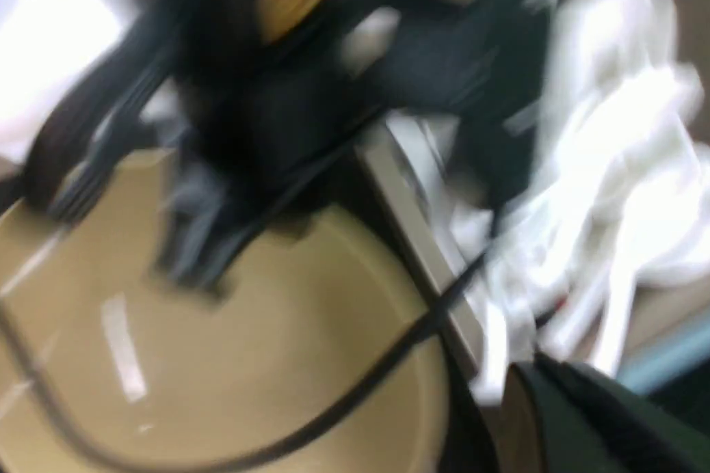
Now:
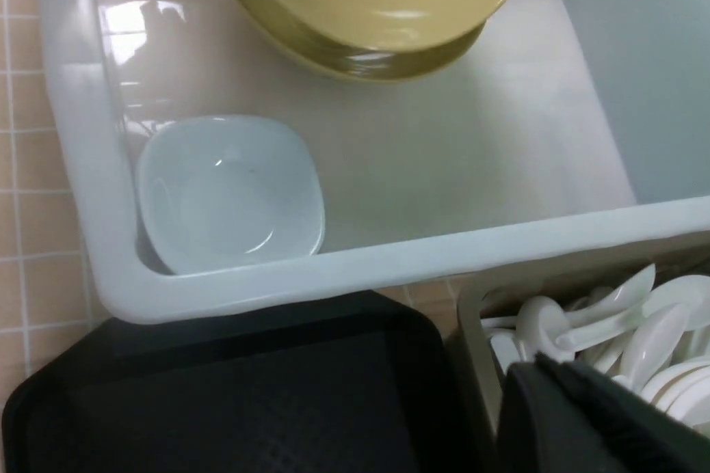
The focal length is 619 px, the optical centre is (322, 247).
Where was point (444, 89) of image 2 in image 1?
out of view
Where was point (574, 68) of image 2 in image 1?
out of view
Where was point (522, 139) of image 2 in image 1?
out of view
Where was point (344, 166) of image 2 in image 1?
out of view
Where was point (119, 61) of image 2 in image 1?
out of view
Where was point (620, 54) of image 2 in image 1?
out of view
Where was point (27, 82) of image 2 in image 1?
out of view
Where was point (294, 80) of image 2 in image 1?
out of view
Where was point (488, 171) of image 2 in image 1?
out of view
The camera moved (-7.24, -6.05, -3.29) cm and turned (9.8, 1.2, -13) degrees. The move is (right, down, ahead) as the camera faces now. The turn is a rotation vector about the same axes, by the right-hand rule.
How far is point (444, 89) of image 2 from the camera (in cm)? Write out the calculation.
In image 1: out of view, so can't triangulate
Depth ≈ 55.6 cm
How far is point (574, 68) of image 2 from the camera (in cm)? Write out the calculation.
In image 1: out of view, so can't triangulate
Depth ≈ 61.3 cm
